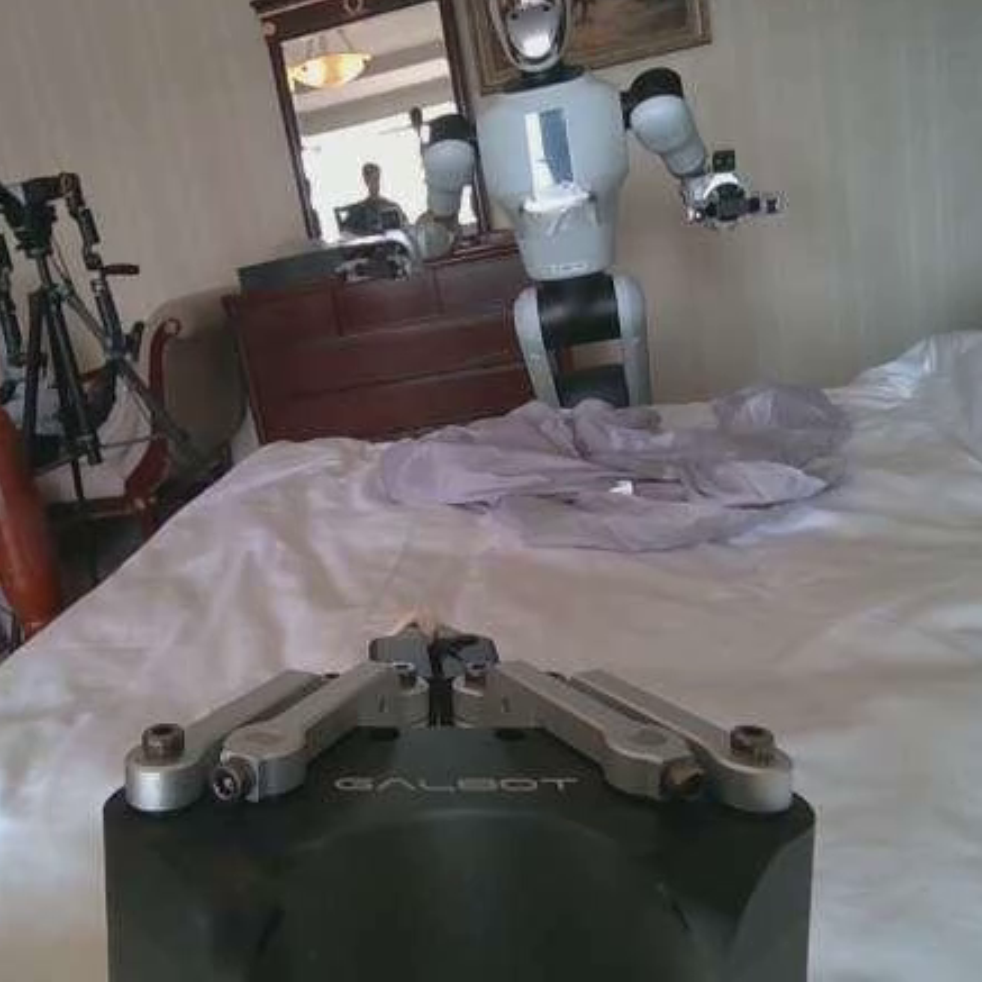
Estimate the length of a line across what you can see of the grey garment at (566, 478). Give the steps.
Actual size ≈ 58.1 cm
Edges: (384, 491), (839, 459)
Size in the image = √((839 − 384)² + (491 − 459)²) = 456 px
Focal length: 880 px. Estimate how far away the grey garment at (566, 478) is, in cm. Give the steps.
Distance = focal length × actual size / size in the image = 880 × 58.1 / 456 = 112.1 cm
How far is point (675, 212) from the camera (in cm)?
321.6
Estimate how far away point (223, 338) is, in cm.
320.5
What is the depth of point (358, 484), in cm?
135.7
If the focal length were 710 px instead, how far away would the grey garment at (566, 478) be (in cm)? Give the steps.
Distance = focal length × actual size / size in the image = 710 × 58.1 / 456 = 90.5 cm
